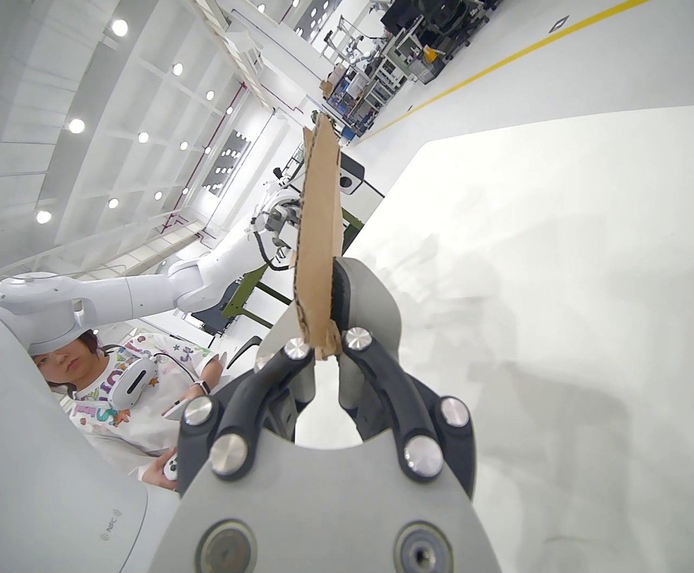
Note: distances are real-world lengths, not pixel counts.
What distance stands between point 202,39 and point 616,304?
6.457m

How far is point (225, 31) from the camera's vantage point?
355.9 centimetres

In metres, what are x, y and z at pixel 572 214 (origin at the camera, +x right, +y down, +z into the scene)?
(0.205, -0.052, 0.221)

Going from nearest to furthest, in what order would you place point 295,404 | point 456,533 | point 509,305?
point 456,533 < point 295,404 < point 509,305

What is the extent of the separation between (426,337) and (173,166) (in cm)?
671.7

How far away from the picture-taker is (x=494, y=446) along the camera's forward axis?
0.184 meters

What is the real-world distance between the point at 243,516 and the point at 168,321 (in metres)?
5.351

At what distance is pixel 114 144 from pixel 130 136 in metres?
0.296

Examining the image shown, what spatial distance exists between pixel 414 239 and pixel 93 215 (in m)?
5.868

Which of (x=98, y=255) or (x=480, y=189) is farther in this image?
(x=98, y=255)

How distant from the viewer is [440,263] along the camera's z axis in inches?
13.81

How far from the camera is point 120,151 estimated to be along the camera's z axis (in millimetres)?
4099

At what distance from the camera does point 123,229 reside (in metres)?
4.807

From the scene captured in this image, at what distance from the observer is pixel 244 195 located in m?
5.637

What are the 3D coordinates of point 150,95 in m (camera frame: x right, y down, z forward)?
(-3.237, -2.951, 4.073)

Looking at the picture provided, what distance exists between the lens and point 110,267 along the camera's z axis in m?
4.695

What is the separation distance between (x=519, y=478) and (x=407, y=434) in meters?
0.173

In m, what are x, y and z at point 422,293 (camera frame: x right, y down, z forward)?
(0.106, 0.029, 0.351)

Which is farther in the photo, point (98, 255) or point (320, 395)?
point (98, 255)

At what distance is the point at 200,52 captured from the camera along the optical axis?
4425 mm

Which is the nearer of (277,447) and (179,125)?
(277,447)

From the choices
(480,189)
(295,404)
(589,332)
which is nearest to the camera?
(295,404)

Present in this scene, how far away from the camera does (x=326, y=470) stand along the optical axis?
5.7 cm
